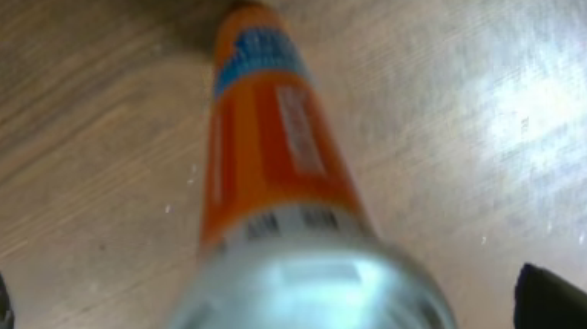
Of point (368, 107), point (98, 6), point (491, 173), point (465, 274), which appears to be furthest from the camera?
point (465, 274)

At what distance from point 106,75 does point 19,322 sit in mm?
133

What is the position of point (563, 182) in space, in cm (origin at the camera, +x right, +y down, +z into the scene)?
(11.3, 0.7, 22.2)

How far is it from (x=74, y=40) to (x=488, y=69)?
15.3 cm

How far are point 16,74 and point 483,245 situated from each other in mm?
207

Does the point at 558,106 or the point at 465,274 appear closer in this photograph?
the point at 558,106

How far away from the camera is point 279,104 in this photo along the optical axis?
102mm

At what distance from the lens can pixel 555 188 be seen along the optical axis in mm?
223

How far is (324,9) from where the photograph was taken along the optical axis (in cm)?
17.3

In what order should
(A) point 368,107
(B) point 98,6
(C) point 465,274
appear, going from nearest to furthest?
(B) point 98,6, (A) point 368,107, (C) point 465,274

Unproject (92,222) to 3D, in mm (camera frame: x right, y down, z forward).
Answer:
(-85, 25, 205)

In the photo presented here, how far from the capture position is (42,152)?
0.612ft

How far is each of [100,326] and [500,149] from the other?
0.195 metres

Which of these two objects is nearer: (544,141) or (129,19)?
(129,19)

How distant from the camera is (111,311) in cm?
23.0

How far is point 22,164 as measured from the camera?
188 mm

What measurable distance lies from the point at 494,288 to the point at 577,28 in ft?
0.405

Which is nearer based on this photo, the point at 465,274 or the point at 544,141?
the point at 544,141

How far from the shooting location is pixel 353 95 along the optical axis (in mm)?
190

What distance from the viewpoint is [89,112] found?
0.181m

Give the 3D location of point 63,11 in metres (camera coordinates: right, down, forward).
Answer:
(-0.080, -0.053, 0.162)

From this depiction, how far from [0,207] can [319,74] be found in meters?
0.141

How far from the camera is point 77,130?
0.184m
